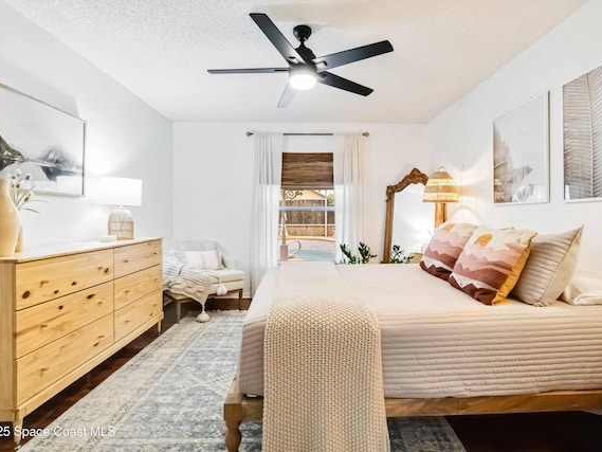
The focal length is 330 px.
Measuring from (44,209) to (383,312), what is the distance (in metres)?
2.39

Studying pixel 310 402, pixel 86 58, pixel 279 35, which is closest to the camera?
pixel 310 402

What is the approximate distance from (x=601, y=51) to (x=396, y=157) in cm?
274

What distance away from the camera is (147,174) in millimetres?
3885

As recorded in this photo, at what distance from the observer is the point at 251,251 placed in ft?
14.7

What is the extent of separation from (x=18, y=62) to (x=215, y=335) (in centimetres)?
250

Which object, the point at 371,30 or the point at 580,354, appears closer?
the point at 580,354

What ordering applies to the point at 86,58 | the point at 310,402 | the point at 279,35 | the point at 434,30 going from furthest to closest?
1. the point at 86,58
2. the point at 434,30
3. the point at 279,35
4. the point at 310,402

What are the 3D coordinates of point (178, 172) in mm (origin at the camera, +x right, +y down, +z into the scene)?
(-1687, -744, 4596)

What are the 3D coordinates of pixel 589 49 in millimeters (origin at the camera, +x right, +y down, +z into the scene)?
(1735, -1061, 1934)

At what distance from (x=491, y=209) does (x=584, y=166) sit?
3.42 feet

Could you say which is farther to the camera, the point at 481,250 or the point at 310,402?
the point at 481,250

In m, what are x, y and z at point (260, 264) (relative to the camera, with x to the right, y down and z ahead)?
(-0.54, 0.51, 4.49)

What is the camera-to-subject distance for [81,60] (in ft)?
8.93

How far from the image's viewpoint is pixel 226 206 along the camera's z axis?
181 inches

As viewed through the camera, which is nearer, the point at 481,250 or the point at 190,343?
the point at 481,250

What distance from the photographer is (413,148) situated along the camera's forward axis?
14.9ft

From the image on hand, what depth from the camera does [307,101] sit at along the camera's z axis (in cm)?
365

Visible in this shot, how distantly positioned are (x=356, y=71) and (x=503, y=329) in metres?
2.38

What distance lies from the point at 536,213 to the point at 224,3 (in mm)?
2540

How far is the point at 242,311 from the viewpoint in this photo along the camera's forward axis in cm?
396

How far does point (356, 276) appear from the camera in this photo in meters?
2.54

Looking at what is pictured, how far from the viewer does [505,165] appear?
9.00ft
